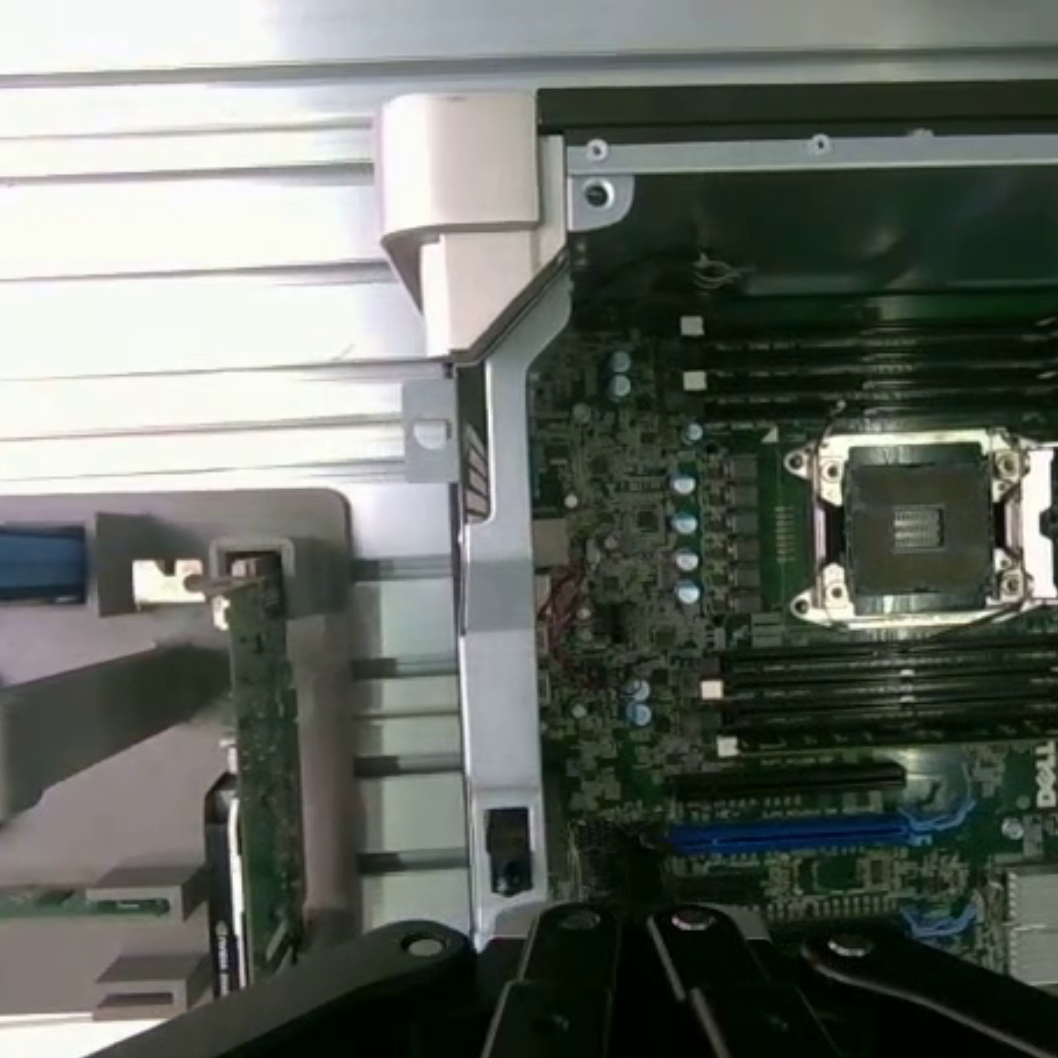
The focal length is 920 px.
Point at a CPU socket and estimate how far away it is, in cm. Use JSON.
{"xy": [917, 510], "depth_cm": 35.4}
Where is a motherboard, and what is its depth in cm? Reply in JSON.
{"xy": [901, 591], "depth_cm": 35.5}
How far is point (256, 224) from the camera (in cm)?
36.3
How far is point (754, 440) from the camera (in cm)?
35.3
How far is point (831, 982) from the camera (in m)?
0.096
